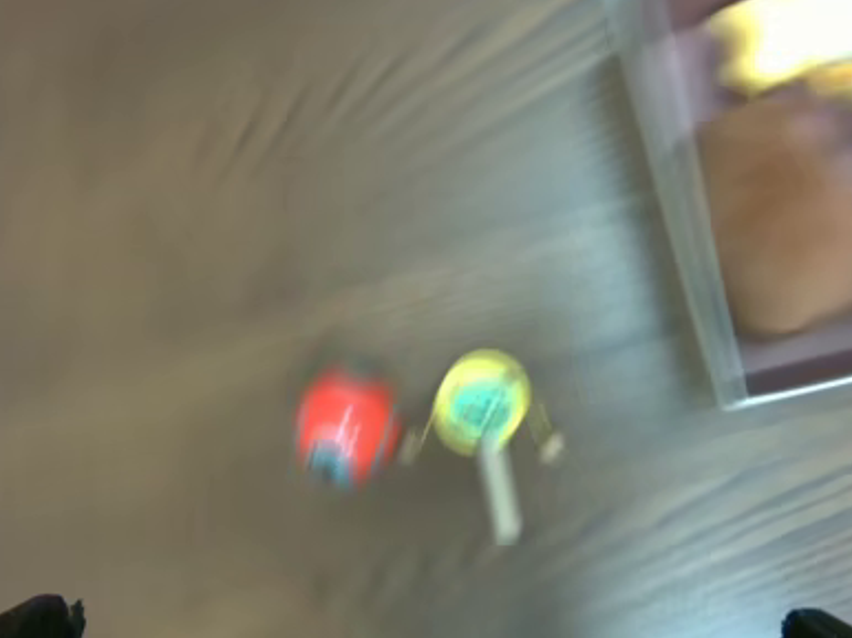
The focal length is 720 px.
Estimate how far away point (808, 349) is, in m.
0.376
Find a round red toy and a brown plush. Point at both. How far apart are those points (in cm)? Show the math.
Round red toy: pixel (347, 420), depth ≈ 37.2 cm
Brown plush: pixel (793, 221), depth ≈ 29.9 cm
Difference across the image ≈ 21.4 cm
Depth difference = 37.2 − 29.9 = 7.3 cm
Total distance = √(difference across the image² + depth difference²) = √(21.4² + 7.3²) = 22.6 cm
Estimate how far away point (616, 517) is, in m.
0.406
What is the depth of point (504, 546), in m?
0.419
